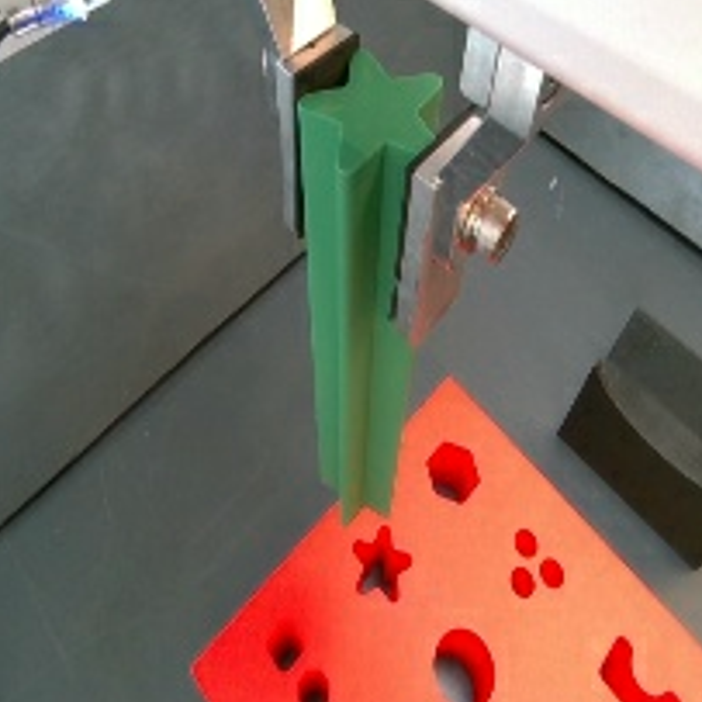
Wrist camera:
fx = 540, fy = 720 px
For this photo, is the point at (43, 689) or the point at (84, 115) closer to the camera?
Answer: point at (43, 689)
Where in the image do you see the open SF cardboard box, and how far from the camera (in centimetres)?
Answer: not in view
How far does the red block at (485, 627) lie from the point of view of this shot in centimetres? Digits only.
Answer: 32.4
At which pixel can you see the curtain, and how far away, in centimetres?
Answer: no curtain in this image
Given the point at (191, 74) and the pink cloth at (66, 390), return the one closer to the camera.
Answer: no pink cloth visible
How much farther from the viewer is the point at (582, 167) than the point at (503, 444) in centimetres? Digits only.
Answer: 21.3
